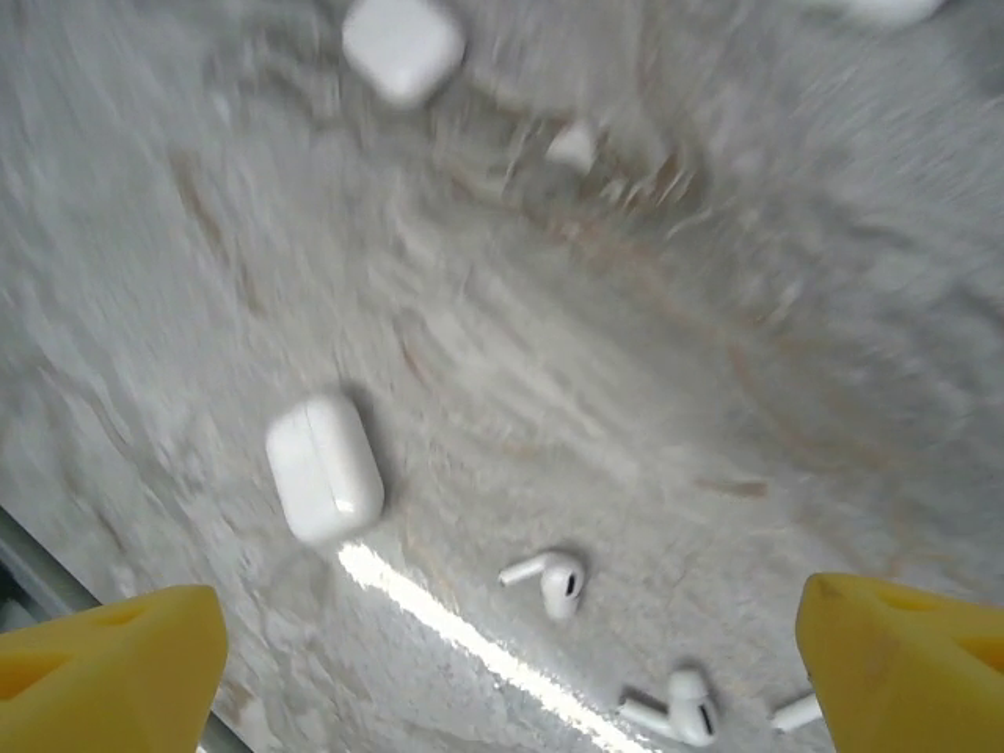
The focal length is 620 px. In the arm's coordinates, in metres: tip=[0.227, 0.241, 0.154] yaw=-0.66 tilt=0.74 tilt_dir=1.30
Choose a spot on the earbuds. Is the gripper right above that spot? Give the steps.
Earbuds: at (546, 578)
Going straight down, the gripper lands at: (638, 551)
Gap right in the image ≈ -0.032 m
Gap up in the image ≈ -0.008 m
Image right, in the arm's axes = (cos(yaw), sin(yaw)) = (cos(-0.66), sin(-0.66)) = (0.790, -0.613)
Image up, in the arm's axes = (-sin(yaw), cos(yaw)) = (0.613, 0.790)
Move = gap right · image right + gap up · image up = -0.032 · (0.790, -0.613) + (-0.008) · (0.613, 0.790) = (-0.030, 0.013) m
New position = tip + move = (0.227, 0.241) + (-0.030, 0.013) = (0.197, 0.254) m
Distance to move = √((-0.030)² + 0.013²) = 0.033 m
Lined up (within 0.02 m)? 0.033 ≥ 0.02, so no
